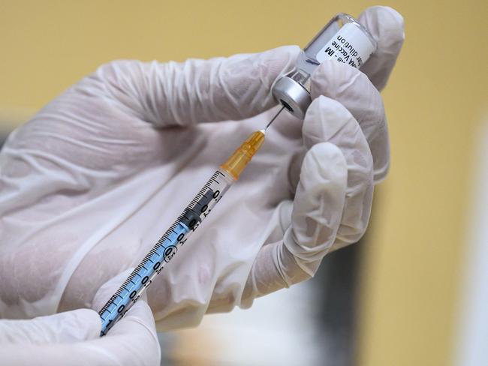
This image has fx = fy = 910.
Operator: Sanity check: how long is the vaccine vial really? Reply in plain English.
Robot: The longest measurement of the vaccine vial is around 1.3 inches.
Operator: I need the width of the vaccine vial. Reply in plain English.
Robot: The true width of the vaccine vial is 0.6 inches.
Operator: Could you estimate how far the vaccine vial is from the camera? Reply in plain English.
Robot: Relative to the camera, the vaccine vial sits at a depth of 10.8 inches.
